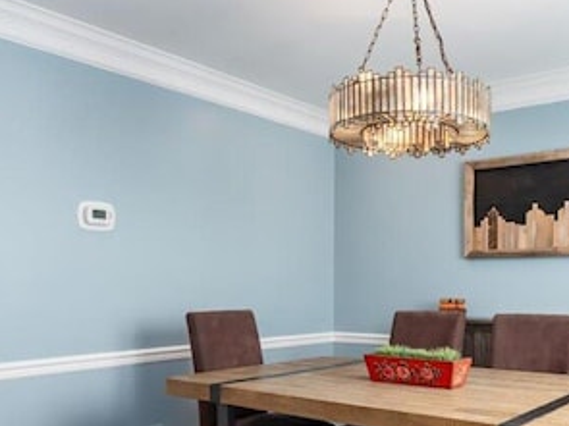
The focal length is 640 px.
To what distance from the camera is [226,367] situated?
3205mm

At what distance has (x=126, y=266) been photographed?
3550 millimetres

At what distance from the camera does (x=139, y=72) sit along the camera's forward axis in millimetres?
3705

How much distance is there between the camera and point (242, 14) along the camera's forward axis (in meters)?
3.20

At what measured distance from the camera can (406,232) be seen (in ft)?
14.7

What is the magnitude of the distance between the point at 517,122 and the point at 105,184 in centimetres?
248

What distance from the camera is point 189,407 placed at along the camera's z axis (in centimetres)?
377

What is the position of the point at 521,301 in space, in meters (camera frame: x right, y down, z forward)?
(1.49, 0.55, 3.85)

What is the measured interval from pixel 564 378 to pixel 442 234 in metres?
1.92

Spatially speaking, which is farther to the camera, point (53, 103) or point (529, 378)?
point (53, 103)

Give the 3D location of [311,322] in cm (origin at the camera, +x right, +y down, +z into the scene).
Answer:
(20, 81, 466)

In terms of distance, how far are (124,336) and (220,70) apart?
165cm

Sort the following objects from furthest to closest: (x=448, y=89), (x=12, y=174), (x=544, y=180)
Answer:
(x=544, y=180) → (x=12, y=174) → (x=448, y=89)

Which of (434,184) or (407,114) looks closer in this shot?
(407,114)

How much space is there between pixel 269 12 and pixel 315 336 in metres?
2.40

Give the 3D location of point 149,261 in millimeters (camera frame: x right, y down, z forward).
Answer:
(-730, 276, 3663)

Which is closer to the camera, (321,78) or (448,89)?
(448,89)

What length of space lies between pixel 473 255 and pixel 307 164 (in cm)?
139

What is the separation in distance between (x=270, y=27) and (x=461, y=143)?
129 cm

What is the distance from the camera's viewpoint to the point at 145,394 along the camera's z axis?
11.7ft

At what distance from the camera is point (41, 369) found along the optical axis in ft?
10.4

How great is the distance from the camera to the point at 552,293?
12.2 ft

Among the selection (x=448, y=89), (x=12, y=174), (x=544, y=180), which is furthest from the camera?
(x=544, y=180)
